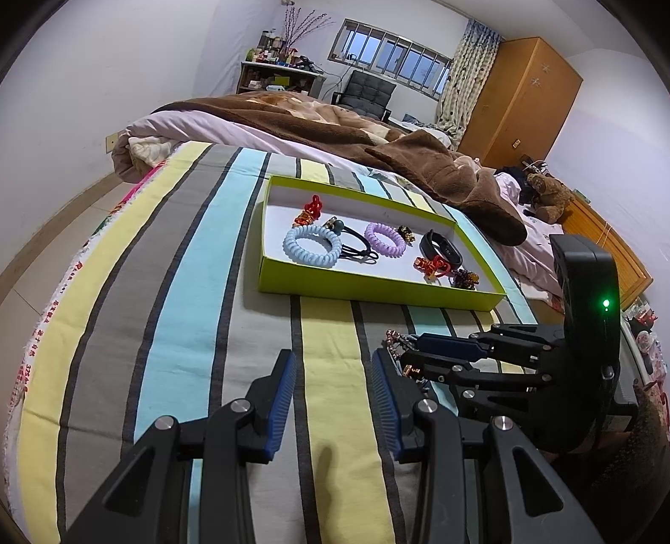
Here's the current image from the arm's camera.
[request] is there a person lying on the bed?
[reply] no, nobody's there
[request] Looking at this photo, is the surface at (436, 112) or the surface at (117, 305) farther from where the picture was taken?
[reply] The surface at (436, 112).
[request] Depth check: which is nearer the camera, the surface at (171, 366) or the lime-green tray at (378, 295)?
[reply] The surface at (171, 366).
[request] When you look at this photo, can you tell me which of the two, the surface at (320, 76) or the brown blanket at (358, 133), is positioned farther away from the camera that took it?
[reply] The surface at (320, 76).
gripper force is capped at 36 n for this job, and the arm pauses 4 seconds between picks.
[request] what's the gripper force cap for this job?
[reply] the gripper force is capped at 36 n.
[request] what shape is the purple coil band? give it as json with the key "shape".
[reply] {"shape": "ring"}
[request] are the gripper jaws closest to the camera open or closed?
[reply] they're open, with a wide gap between them.
